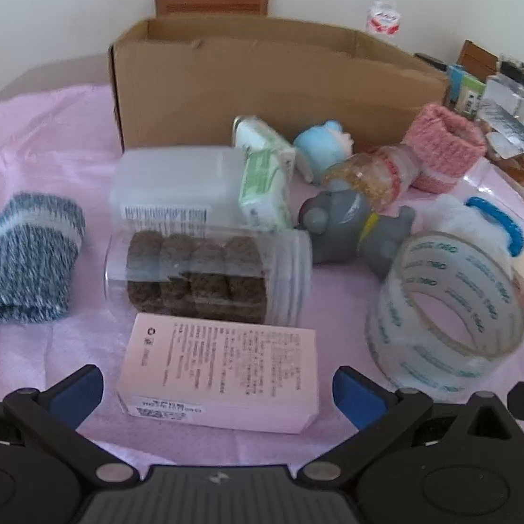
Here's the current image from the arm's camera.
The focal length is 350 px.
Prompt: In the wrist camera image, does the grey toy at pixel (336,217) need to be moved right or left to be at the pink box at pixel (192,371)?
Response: Left

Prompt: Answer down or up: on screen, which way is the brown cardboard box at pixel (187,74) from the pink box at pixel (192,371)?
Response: Up

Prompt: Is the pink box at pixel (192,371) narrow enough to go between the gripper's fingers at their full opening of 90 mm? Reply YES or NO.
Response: YES

